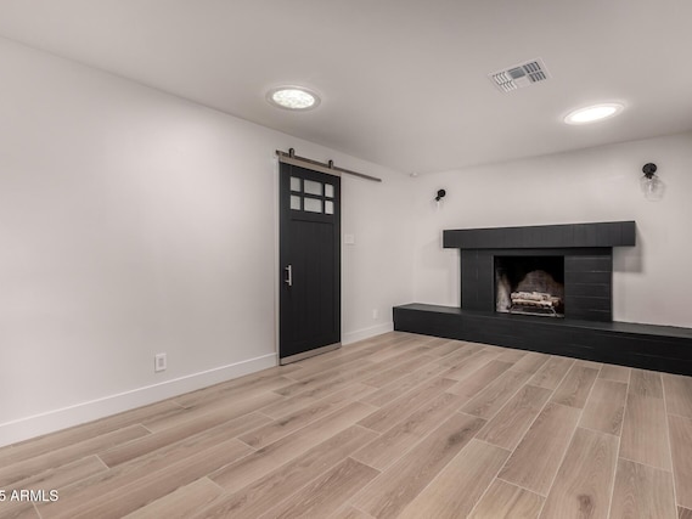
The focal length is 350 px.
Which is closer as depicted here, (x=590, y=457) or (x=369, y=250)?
(x=590, y=457)

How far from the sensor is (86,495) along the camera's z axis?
1.69 metres

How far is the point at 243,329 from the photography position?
3372mm

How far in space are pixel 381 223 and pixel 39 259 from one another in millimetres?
3704

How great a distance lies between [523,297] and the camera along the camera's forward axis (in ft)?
15.4

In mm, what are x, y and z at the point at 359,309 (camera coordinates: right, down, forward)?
(185, 664, 4692)

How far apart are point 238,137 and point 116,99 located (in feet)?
3.22

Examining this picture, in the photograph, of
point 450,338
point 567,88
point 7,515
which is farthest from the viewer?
point 450,338

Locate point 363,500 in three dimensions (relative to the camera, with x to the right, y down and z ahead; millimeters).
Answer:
(79, 1083, 1583)

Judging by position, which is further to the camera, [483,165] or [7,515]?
[483,165]

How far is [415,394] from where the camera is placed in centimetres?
279

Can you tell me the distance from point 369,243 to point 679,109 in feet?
11.1

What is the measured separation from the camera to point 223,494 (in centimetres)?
166

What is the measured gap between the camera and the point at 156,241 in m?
2.81

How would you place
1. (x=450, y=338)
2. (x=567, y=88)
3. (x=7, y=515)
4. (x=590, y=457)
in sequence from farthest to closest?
(x=450, y=338) > (x=567, y=88) > (x=590, y=457) > (x=7, y=515)

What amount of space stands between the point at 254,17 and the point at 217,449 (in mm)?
2436

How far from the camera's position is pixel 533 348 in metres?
3.97

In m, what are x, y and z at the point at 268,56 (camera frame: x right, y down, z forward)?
(-0.50, -1.33, 2.33)

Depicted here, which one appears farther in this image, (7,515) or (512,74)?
(512,74)

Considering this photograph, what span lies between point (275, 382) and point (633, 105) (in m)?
3.92

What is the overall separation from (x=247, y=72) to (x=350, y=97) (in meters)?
0.82

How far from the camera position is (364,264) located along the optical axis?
188 inches

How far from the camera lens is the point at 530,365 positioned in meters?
3.49
